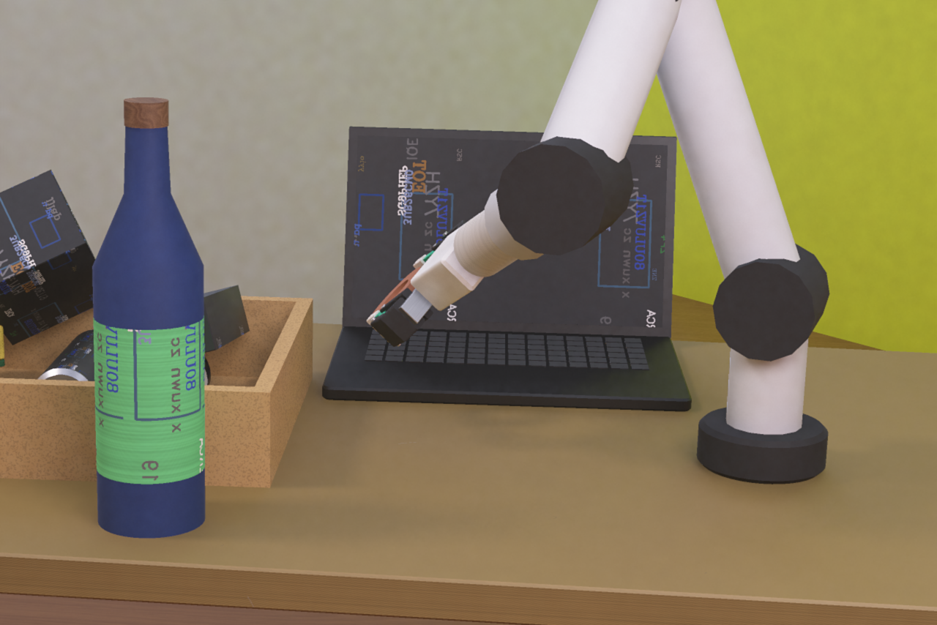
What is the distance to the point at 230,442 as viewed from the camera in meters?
1.377

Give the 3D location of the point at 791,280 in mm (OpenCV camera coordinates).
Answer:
(245, -24, 1388)

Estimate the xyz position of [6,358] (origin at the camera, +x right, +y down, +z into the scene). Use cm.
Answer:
(-42.0, 4.2, 166.5)

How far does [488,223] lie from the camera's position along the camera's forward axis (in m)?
1.344

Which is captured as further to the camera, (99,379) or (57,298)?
(57,298)

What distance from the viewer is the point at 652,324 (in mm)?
1811

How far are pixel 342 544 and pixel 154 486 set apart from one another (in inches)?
5.35

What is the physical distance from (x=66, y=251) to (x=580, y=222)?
457mm

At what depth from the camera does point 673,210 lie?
1815mm

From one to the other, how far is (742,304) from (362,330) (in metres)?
0.507

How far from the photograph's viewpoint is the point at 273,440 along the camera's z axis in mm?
1397

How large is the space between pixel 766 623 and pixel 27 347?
0.769 m

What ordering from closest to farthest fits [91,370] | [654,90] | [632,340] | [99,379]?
[99,379] < [91,370] < [632,340] < [654,90]

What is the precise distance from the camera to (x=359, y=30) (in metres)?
4.658

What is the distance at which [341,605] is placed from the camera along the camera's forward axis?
1231 millimetres

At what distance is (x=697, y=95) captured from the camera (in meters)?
1.392

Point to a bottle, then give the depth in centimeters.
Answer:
[148,347], 124.4 centimeters

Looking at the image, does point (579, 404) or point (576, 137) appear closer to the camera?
point (576, 137)
